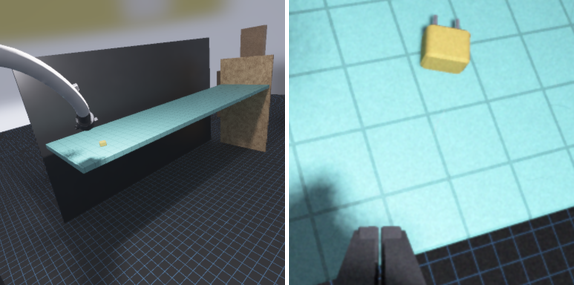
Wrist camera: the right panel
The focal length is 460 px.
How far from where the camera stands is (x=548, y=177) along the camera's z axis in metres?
0.38

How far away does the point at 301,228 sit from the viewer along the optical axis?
31.1 centimetres

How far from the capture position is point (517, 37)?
0.41 meters

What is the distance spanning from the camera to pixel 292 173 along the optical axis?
0.32 meters

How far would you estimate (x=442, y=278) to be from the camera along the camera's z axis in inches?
41.15

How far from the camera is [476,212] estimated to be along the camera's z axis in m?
0.35
